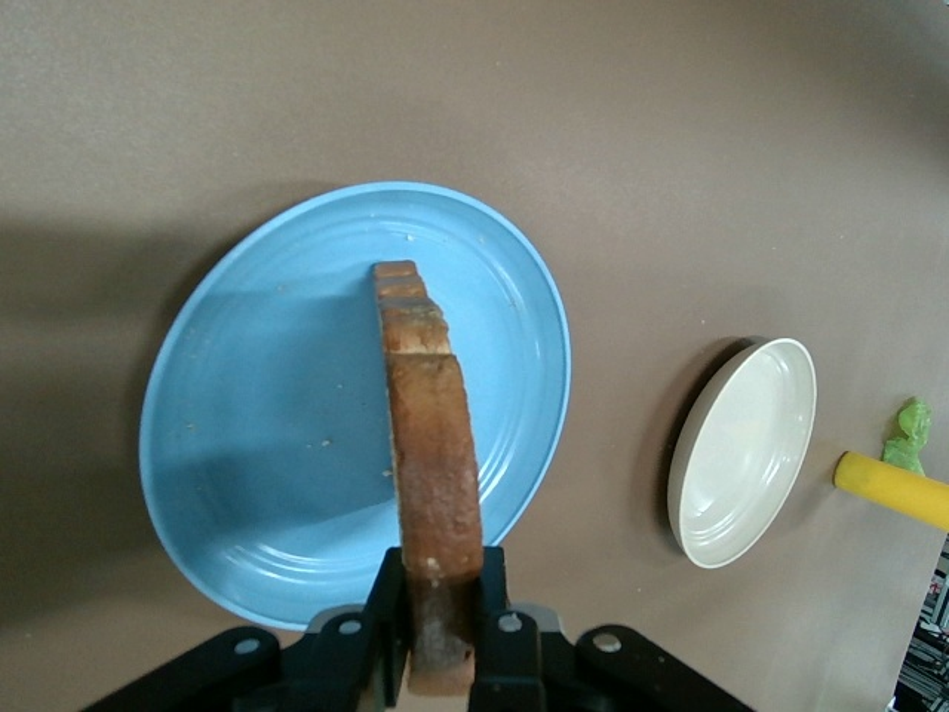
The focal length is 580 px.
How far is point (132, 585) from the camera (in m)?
0.222
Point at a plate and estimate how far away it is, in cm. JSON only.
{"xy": [267, 414], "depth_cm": 22.8}
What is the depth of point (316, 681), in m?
0.094
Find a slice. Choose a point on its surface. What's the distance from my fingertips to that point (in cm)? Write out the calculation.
Where the fingertips would meet: at (443, 579), depth ≈ 16.4 cm
Slice: at (430, 430), depth ≈ 13.1 cm
Ahead = object depth − fingertip depth = 13.1 − 16.4 = -3.3 cm
Right of the fingertips ≈ -0.1 cm
Down from the fingertips ≈ -4.7 cm
Total distance = √(ahead² + right² + down²) = √((-3.3)² + (-0.1)² + (-4.7)²) = 5.7 cm
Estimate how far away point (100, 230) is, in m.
0.187
